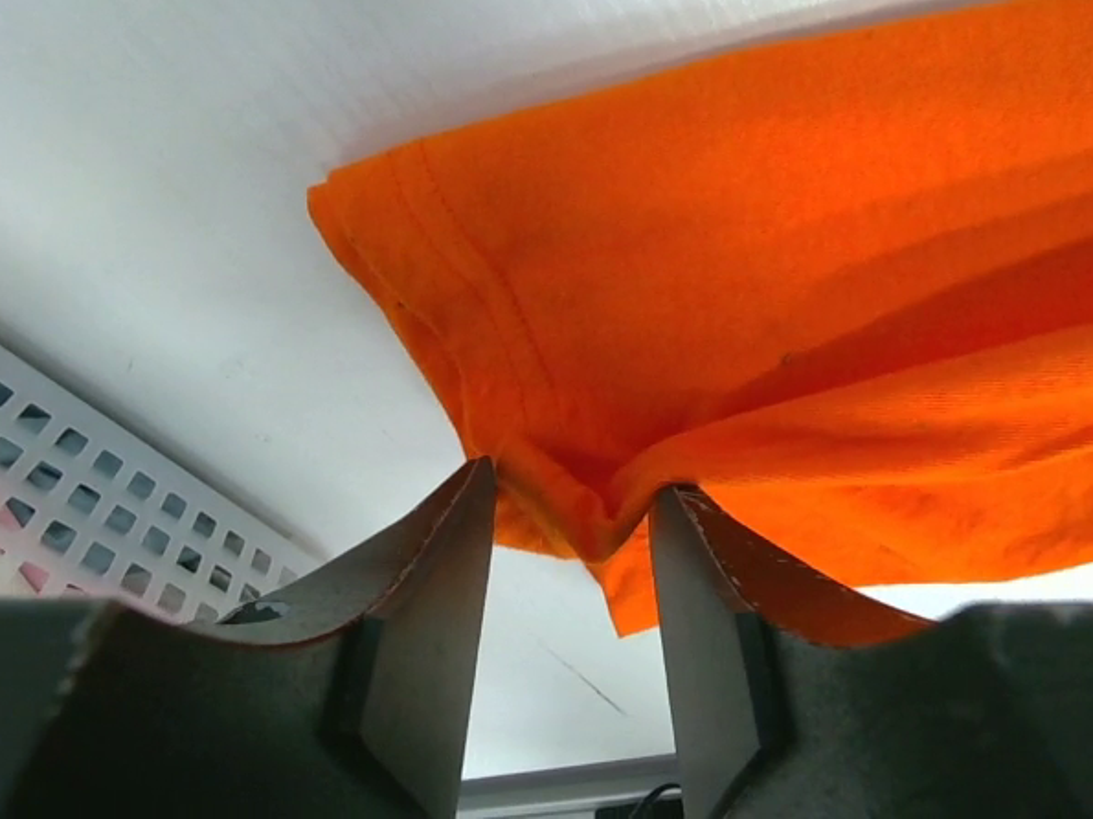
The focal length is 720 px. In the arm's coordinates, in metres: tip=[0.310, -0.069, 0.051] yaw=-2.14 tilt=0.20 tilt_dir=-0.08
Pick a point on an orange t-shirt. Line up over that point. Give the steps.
Orange t-shirt: pixel (774, 269)
Where the gripper would land: (580, 384)
Gap right in the image ~ 0.041 m
Gap up in the image ~ 0.031 m
Image right, in the arm's axes = (cos(yaw), sin(yaw)) = (cos(-2.14), sin(-2.14)) = (-0.539, -0.842)
Image up, in the arm's axes = (-sin(yaw), cos(yaw)) = (0.842, -0.539)
Move = gap right * image right + gap up * image up = 0.041 * (-0.539, -0.842) + 0.031 * (0.842, -0.539) = (0.004, -0.051) m
Goal = tip + move = (0.310, -0.069) + (0.004, -0.051) = (0.314, -0.120) m
Length of the move = sqrt(0.004**2 + (-0.051)**2) = 0.051 m
Lined up already (within 0.02 m)? 0.051 >= 0.02, so no
